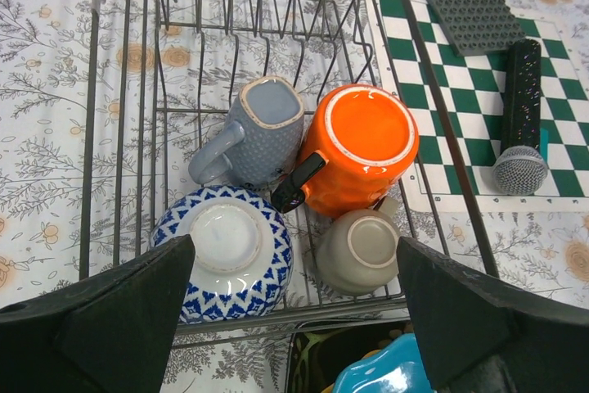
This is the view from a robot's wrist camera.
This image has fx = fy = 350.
In the image, the sideways direction away from the bowl near 229,219 for the gripper is right.
the depth move for the grey cup near 357,250 to reach the rack near 313,36, relative to the camera, is farther
Best lateral move for the gripper to clear the rack near 313,36: left.
